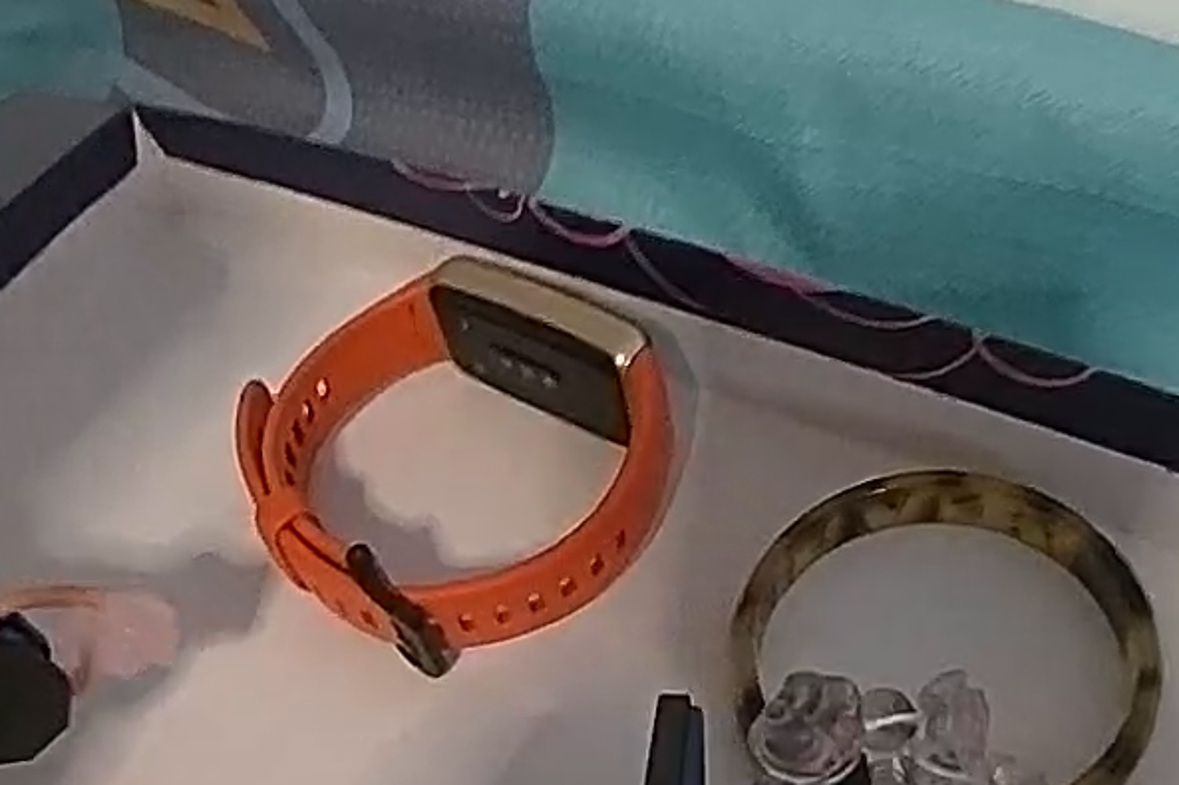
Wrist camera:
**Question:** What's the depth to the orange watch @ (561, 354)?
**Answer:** ~19.1 centimeters

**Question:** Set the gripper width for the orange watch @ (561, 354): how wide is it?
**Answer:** ~6.5 centimeters

